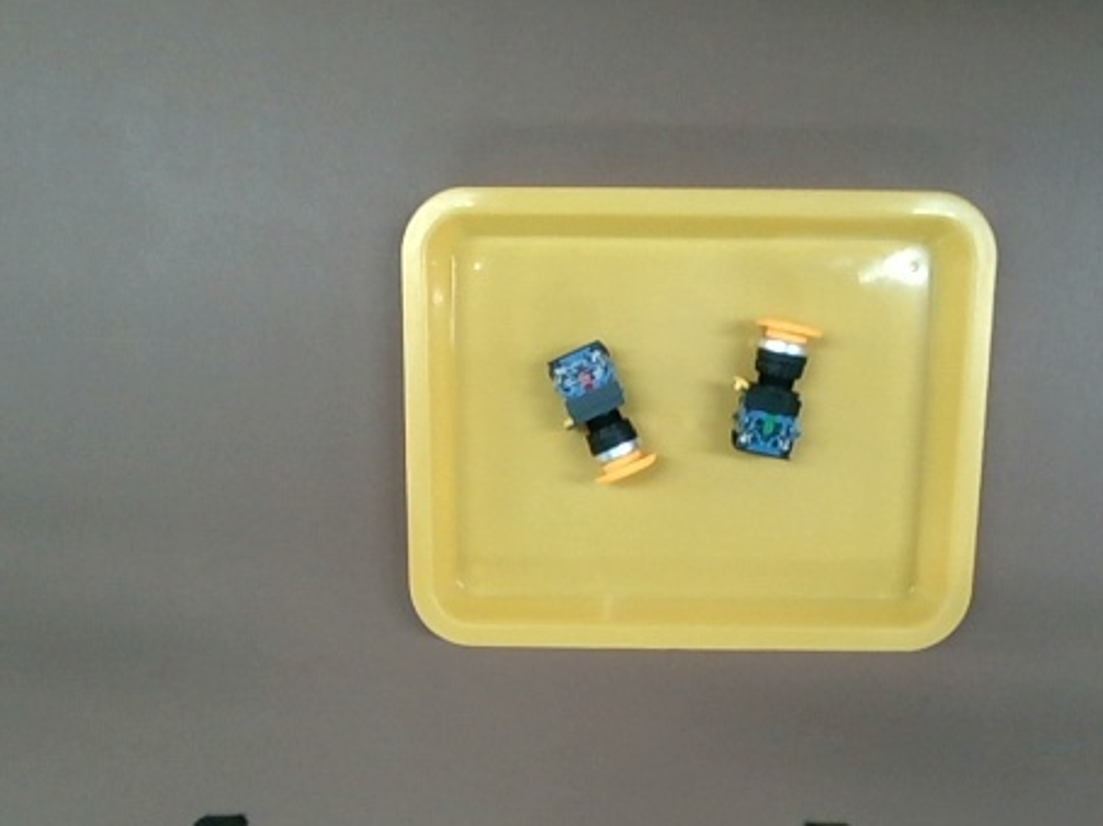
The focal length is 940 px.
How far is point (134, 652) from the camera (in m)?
0.592
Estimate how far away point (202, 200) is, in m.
0.548
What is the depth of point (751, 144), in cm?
53.8
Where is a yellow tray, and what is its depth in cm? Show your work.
Location: (841, 545)
Edge pixels: (406, 419), (982, 419)
Span in the image = 982 - 406 = 576 px
Real span: about 32.9 cm
Depth = focal length * real span / span in the image = 940 * 32.9 / 576 = 53.7 cm
